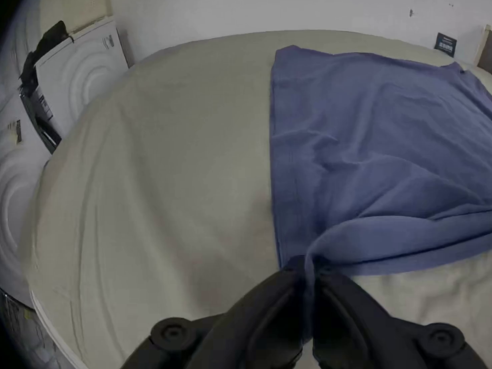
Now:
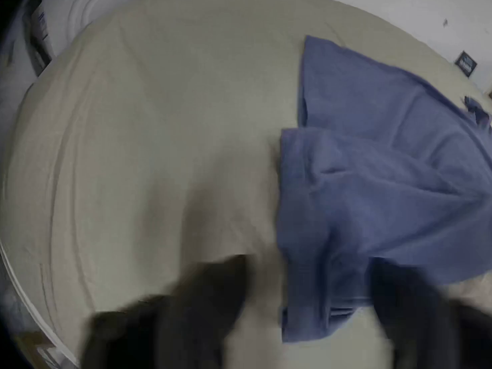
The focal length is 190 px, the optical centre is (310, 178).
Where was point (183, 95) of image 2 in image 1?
[177, 148]
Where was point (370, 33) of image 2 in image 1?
[338, 48]
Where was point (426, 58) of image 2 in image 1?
[400, 52]
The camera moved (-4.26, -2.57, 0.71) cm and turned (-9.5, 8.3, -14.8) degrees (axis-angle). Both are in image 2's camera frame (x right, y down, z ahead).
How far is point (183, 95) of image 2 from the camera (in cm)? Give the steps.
Match in image 1: (177, 148)
Lens distortion: too large to triangulate
Depth by eye ≈ 14.6 cm
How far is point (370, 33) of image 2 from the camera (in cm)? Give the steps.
Match in image 1: (338, 48)
Lens distortion: too large to triangulate
Depth by eye ≈ 39.1 cm
